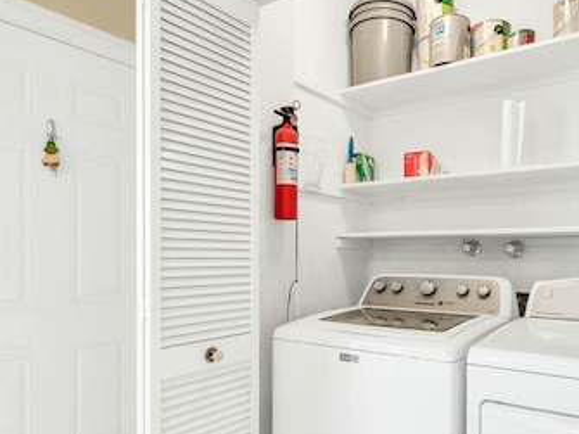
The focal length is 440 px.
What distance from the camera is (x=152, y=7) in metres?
1.39

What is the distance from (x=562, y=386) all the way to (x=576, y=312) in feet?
2.10

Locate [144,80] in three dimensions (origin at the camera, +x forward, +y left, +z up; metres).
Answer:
(1.38, 0.37, 0.37)

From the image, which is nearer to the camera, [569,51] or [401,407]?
[401,407]

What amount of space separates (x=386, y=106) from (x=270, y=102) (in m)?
0.74

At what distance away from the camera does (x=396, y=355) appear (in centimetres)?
131

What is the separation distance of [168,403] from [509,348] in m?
1.03

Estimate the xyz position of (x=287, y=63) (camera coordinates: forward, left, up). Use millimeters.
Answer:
(2050, -26, 665)

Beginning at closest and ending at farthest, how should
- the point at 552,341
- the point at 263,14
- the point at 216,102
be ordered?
the point at 552,341
the point at 216,102
the point at 263,14

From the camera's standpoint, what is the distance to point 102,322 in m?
2.31

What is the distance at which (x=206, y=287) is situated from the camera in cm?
149

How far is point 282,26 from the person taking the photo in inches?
80.7

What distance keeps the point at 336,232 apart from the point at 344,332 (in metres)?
0.80

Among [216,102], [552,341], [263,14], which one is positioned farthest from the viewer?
[263,14]

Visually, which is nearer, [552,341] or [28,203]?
[552,341]

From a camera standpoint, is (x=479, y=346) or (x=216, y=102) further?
(x=216, y=102)

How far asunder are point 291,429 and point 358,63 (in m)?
1.72

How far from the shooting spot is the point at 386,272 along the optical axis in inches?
93.5

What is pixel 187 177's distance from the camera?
4.81ft

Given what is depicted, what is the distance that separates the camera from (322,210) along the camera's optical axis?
2172 mm

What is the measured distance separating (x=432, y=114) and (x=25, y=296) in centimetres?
206

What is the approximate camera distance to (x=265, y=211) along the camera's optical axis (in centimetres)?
187

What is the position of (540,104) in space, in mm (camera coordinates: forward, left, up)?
(1889, -1177, 528)
